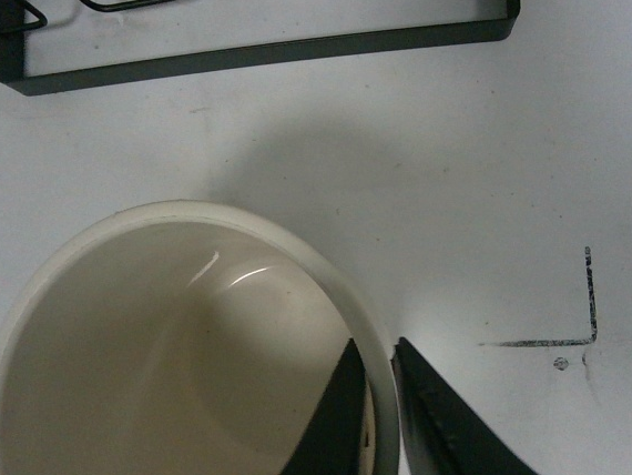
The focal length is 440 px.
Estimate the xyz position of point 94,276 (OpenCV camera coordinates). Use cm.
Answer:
(-5.4, 1.0, 10.8)

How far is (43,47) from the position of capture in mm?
206

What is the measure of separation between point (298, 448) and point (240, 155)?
0.466 feet

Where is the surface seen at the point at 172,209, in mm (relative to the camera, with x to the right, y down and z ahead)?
(-31, -6, 94)

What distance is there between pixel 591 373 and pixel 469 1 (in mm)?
150

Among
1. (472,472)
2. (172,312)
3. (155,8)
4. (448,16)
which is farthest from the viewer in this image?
(155,8)

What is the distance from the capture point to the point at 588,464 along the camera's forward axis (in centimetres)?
15.3

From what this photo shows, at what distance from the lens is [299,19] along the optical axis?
186 millimetres

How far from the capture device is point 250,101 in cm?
19.2

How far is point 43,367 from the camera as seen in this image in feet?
0.34

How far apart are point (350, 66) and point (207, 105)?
0.211ft

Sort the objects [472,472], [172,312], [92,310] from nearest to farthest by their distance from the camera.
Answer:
1. [472,472]
2. [92,310]
3. [172,312]

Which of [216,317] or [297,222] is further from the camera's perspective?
[297,222]

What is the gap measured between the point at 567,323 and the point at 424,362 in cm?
10.3

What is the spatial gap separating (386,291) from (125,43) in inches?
6.28

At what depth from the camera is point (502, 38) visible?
176 millimetres

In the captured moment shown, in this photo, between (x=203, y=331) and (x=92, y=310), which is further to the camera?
(x=203, y=331)

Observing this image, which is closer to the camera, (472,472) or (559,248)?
(472,472)

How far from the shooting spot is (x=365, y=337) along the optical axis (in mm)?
88

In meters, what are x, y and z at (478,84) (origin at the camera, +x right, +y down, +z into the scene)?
(0.065, -0.061, 0.176)

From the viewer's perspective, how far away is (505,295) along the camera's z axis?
16.5cm

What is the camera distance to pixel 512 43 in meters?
0.18

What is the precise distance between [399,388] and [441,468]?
1.9cm
